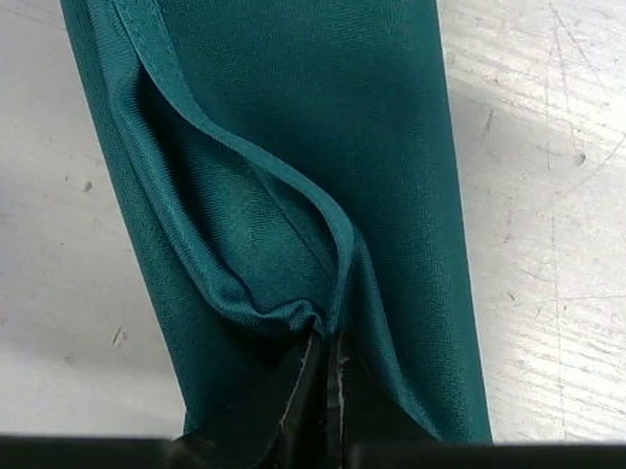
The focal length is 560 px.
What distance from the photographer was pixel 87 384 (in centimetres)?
17.5

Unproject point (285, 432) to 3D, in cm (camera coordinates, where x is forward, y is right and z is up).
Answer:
(7.9, -0.4, -2.9)

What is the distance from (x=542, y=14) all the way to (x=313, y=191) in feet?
0.222

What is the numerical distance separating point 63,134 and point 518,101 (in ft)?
0.401

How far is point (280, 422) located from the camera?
83 millimetres

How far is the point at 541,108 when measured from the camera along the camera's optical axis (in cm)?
13.4

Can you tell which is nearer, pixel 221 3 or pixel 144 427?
pixel 221 3

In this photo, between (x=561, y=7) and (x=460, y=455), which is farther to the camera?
(x=561, y=7)

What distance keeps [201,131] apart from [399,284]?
0.063 m

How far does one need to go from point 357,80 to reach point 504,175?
0.043 meters

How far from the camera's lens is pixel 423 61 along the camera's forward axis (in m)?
0.135

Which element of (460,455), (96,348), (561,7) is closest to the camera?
(460,455)

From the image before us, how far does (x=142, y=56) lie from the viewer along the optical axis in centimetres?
14.2

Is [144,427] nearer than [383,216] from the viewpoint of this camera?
No

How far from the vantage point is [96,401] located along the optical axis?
6.89 inches

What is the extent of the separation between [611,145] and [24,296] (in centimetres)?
17.0

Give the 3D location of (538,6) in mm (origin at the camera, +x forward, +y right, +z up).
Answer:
(131, 52, 53)

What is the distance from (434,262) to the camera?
13.6 cm

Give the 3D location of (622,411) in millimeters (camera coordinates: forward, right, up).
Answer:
(140, 83, -47)

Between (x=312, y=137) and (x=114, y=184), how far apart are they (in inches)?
2.09

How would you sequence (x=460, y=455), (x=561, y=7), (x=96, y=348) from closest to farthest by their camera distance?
(x=460, y=455), (x=561, y=7), (x=96, y=348)

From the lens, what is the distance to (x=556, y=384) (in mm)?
143

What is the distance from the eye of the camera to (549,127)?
0.440 feet
